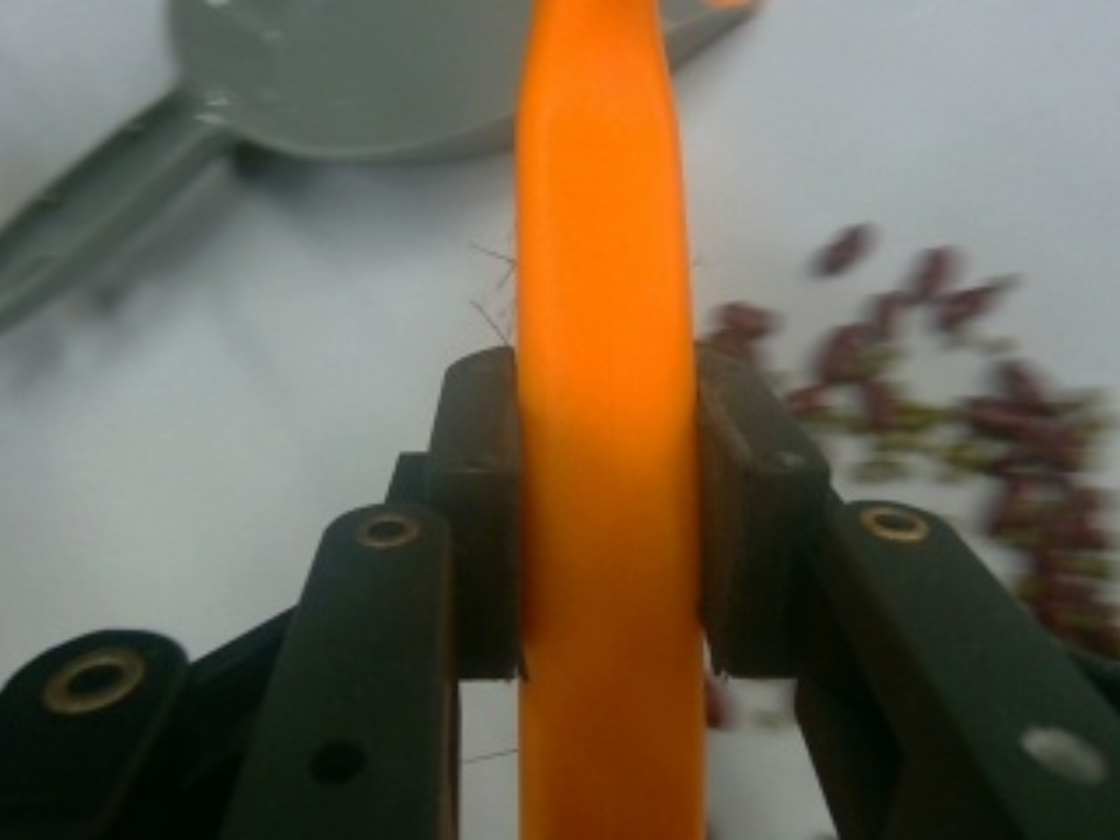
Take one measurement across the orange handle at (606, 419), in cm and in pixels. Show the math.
Physical size ≈ 1.9 cm
Edges: (523, 420), (691, 419)
Apparent size = √((691 - 523)² + (420 - 419)²) = 168 px
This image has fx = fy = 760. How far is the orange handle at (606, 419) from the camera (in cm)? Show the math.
Distance = focal length × physical size / apparent size = 760 × 1.9 / 168 = 8.6 cm
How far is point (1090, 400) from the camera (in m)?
0.17
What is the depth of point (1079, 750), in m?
0.05
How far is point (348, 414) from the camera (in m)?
0.22
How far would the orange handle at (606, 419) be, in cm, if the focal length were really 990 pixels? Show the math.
Distance = focal length × physical size / apparent size = 990 × 1.9 / 168 = 11.2 cm
